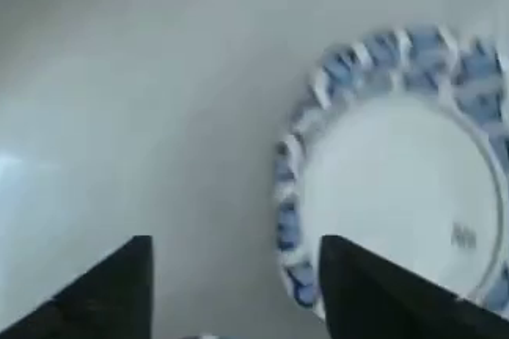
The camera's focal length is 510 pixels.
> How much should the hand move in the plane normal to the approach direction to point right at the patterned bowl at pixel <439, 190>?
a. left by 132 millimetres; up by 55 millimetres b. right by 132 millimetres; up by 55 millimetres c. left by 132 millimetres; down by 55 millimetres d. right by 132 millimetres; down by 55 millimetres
d
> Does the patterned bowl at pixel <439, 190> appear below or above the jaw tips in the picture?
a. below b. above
b
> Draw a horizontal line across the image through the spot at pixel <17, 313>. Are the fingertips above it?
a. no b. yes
b
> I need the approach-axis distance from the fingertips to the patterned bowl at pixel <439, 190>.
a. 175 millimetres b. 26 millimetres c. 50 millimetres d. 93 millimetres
a
